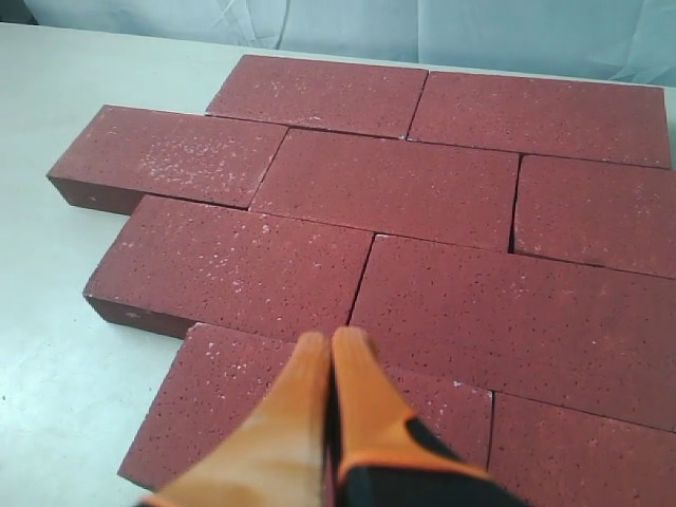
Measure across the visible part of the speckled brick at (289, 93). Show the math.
Actual span ≈ 23.0 cm
Edges: (222, 88), (415, 103)
Span in pixels = √((415 − 222)² + (103 − 88)²) = 194 px
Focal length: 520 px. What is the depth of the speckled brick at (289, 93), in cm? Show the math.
Depth = focal length × actual span / span in pixels = 520 × 23.0 / 194 = 61.6 cm
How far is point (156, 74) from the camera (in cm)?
73.6
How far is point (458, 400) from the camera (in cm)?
35.9
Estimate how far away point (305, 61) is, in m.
0.63
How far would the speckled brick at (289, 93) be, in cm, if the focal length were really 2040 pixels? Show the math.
Depth = focal length × actual span / span in pixels = 2040 × 23.0 / 194 = 241.9 cm
